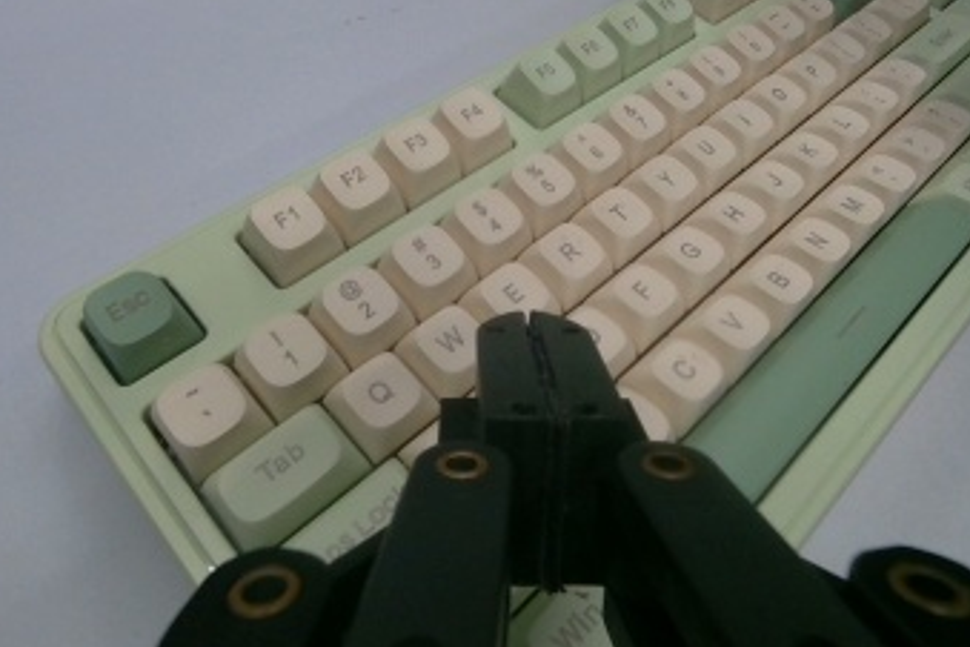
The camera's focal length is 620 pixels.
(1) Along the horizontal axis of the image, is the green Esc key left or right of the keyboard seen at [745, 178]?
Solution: left
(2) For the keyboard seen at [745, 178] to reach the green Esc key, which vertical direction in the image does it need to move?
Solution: down
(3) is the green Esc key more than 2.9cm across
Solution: no
